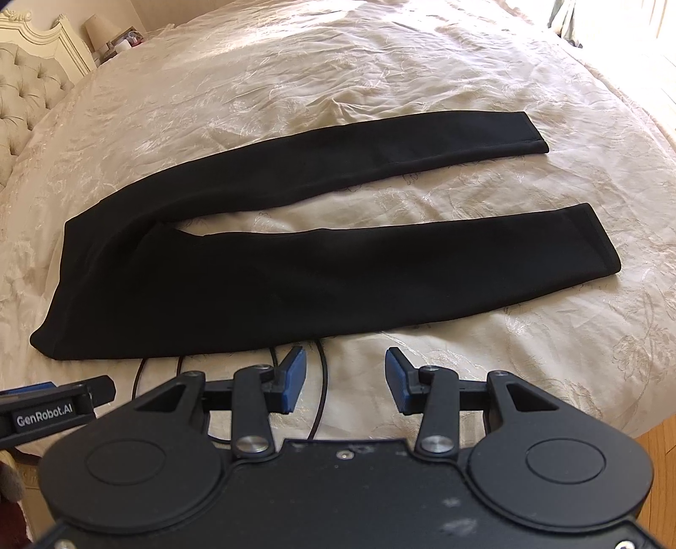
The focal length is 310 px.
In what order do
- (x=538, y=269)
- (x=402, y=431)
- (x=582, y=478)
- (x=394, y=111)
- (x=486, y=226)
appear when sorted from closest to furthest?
1. (x=582, y=478)
2. (x=402, y=431)
3. (x=538, y=269)
4. (x=486, y=226)
5. (x=394, y=111)

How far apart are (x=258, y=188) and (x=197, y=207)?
91 mm

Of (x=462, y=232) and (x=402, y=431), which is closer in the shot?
(x=402, y=431)

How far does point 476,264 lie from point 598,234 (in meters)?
0.16

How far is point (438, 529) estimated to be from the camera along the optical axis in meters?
0.04

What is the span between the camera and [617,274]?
0.26 meters

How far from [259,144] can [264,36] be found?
0.57 m

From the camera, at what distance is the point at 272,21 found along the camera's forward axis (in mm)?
764

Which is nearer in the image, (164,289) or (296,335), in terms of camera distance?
(296,335)

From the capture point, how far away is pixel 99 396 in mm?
129

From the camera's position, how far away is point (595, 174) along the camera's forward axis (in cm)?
32.4

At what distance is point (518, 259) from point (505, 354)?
10.4 centimetres

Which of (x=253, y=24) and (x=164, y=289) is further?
(x=253, y=24)

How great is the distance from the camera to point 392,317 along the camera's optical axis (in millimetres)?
289

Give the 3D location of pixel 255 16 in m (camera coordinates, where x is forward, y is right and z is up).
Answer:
(0.833, -0.337, 0.967)

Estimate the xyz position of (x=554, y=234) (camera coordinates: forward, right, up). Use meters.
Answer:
(0.293, 0.230, 0.048)

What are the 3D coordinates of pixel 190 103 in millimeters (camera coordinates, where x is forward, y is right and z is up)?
(560, -345, 385)

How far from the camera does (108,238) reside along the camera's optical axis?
38.7 centimetres

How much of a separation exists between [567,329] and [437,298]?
0.446 ft

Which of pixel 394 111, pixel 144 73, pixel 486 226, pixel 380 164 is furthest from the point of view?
pixel 144 73

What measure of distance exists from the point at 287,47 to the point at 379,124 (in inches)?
16.54

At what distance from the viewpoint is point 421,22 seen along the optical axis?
615 millimetres

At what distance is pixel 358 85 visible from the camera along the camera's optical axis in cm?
47.5
